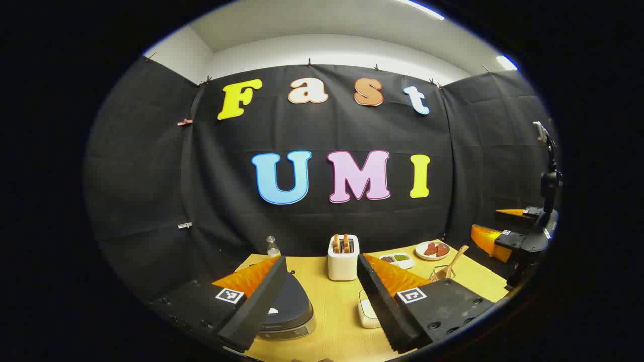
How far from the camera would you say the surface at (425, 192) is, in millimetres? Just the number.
838
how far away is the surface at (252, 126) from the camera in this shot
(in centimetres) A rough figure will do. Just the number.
80
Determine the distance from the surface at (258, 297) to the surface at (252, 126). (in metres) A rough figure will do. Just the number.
0.94
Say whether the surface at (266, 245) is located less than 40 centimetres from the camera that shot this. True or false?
False
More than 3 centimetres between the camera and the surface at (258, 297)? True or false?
True
